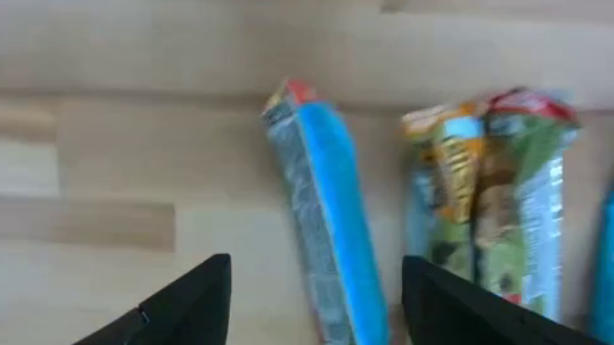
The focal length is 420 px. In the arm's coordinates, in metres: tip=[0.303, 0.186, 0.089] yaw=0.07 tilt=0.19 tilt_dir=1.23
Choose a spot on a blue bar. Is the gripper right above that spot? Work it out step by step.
Blue bar: pixel (328, 243)
Spot straight below the gripper: (290, 216)
Gap right in the image ≈ 0.014 m
Gap up in the image ≈ -0.007 m
Image right, in the arm's axes = (cos(yaw), sin(yaw)) = (cos(0.07), sin(0.07)) = (0.998, 0.070)
Image up, in the arm's axes = (-sin(yaw), cos(yaw)) = (-0.070, 0.998)
Move = gap right · image right + gap up · image up = 0.014 · (0.998, 0.070) + (-0.007) · (-0.070, 0.998) = (0.014, -0.006) m
Goal = tip + move = (0.303, 0.186) + (0.014, -0.006) = (0.317, 0.180) m
Length of the move = √(0.014² + (-0.006)²) = 0.015 m
Lined up (within 0.02 m)? 0.015 < 0.02, so yes
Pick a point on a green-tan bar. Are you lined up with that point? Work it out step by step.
Green-tan bar: pixel (495, 209)
Spot straight below the gripper: (290, 216)
Gap right in the image ≈ 0.085 m
Gap up in the image ≈ 0.004 m
Image right, in the arm's axes = (cos(yaw), sin(yaw)) = (cos(0.07), sin(0.07)) = (0.998, 0.070)
Image up, in the arm's axes = (-sin(yaw), cos(yaw)) = (-0.070, 0.998)
Move = gap right · image right + gap up · image up = 0.085 · (0.998, 0.070) + 0.004 · (-0.070, 0.998) = (0.085, 0.010) m
Goal = tip + move = (0.303, 0.186) + (0.085, 0.010) = (0.388, 0.196) m
Length of the move = √(0.085² + 0.010²) = 0.086 m
Lined up (within 0.02 m)? 0.086 ≥ 0.02, so no
